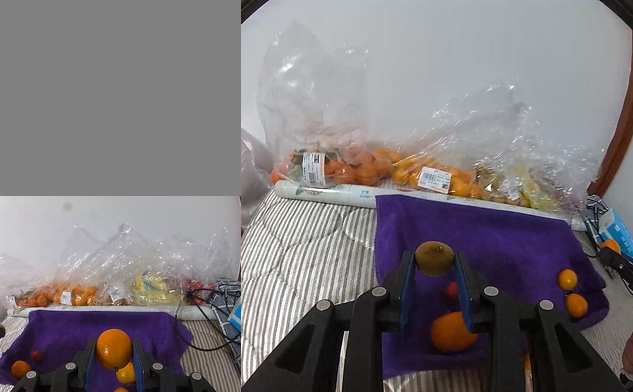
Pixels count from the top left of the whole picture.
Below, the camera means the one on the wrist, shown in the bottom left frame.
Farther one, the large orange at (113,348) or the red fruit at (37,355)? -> The red fruit sits farther back.
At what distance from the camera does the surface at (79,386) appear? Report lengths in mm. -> 58 mm.
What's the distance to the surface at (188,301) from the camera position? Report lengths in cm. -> About 26.8 cm from the camera.
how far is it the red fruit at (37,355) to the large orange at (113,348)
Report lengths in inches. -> Somewhere around 8.4 in.
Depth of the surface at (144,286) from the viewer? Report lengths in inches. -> Depth: 11.8 in.
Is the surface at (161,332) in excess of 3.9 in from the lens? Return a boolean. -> True
